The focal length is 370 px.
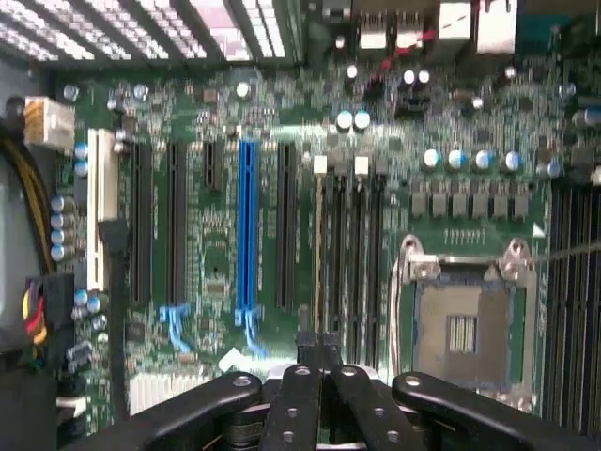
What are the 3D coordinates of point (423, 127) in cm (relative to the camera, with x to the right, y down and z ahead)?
(6.6, -5.5, 19.8)

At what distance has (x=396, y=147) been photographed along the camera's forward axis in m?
0.20

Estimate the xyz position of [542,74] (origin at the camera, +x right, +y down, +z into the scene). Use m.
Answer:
(0.128, -0.082, 0.193)

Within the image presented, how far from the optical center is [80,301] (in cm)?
20.7

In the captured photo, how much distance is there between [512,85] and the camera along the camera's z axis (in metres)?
0.19

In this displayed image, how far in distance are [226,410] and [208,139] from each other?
0.500 ft

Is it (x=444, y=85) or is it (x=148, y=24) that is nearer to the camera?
(x=148, y=24)

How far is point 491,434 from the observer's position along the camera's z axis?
0.08 m

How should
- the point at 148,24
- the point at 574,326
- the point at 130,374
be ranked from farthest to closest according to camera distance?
the point at 130,374
the point at 574,326
the point at 148,24

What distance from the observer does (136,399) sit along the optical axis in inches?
8.11

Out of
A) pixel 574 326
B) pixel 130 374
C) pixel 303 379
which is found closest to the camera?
pixel 303 379

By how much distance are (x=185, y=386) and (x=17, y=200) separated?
0.14m

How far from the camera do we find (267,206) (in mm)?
206

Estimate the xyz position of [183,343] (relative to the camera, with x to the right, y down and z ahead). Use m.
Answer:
(-0.066, 0.065, 0.211)

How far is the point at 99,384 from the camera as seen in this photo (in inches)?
8.51

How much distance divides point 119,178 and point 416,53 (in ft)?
0.58

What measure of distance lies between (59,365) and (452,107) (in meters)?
0.26

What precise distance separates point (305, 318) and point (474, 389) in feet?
0.32

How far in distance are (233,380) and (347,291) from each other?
4.35 inches

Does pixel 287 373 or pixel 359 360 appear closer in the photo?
pixel 287 373

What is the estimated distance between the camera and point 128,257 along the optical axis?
207 millimetres

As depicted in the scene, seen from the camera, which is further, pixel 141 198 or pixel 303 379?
pixel 141 198

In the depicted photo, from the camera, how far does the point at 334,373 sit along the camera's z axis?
0.11 metres
